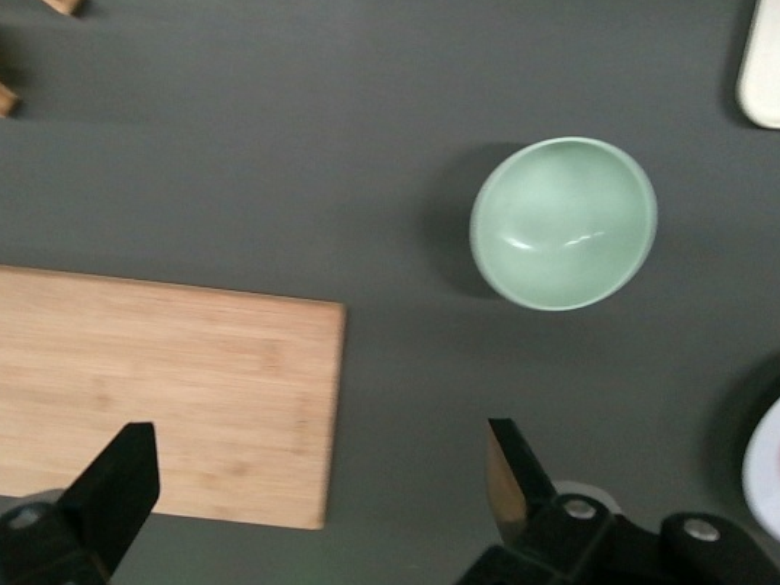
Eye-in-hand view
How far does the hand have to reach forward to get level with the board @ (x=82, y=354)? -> 33.6 centimeters forward.
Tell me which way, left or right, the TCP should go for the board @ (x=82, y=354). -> left
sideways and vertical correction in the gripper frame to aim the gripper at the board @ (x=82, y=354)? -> 24.0 centimeters left; 6.8 centimeters down.
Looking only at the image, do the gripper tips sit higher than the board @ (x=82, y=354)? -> No.
